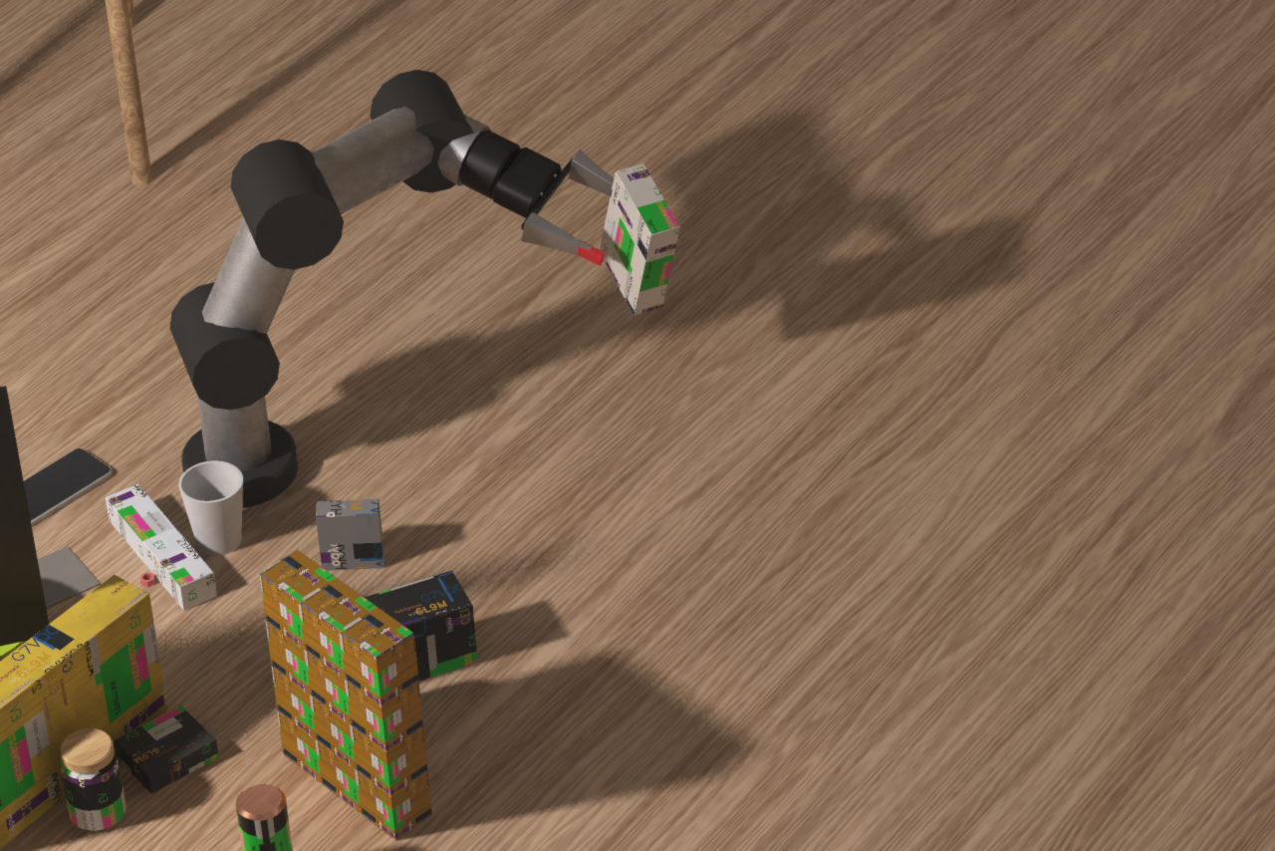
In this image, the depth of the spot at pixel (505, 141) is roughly 15.3 feet.
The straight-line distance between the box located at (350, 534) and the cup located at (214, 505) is 0.5 feet.
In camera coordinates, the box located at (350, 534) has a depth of 14.8 feet.
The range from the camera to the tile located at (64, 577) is 14.9 feet.
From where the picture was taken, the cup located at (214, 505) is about 14.8 feet away.
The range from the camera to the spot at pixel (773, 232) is 16.5 feet.
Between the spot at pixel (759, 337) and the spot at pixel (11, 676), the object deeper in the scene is the spot at pixel (759, 337).
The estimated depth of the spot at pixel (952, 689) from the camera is 14.3 feet.
